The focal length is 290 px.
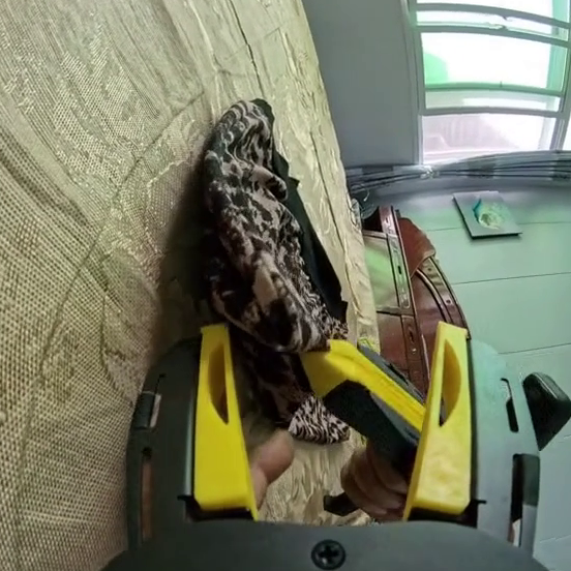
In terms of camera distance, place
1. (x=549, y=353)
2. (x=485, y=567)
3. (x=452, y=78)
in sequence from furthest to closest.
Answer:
1. (x=452, y=78)
2. (x=549, y=353)
3. (x=485, y=567)

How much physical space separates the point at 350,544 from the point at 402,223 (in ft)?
8.795

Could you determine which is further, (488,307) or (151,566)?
(488,307)

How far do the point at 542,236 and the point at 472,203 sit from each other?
0.753m

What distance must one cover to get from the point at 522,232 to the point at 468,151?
1090 millimetres

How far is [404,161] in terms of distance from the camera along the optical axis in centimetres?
262.8

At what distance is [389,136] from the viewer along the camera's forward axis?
239.9cm

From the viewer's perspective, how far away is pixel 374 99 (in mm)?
2107

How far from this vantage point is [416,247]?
7.264 ft

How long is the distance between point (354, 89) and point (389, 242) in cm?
128.3

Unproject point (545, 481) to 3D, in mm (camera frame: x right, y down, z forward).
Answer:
(1466, 1084, 972)

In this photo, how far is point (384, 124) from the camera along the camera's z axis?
2300mm

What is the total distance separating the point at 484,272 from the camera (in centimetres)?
196.9

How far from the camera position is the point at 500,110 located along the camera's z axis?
6.807ft

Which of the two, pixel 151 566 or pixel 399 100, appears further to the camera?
pixel 399 100

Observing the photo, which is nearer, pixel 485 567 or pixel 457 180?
pixel 485 567

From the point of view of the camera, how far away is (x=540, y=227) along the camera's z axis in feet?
6.734

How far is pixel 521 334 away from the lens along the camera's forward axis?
1.571m

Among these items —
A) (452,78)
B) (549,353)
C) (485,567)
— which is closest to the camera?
(485,567)

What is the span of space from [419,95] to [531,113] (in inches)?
50.29

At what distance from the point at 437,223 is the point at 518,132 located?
1473 mm

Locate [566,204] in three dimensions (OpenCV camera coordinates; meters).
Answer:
(2.885, -1.006, 2.121)

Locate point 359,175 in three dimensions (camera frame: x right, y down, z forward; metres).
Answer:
(0.669, -1.059, 2.640)
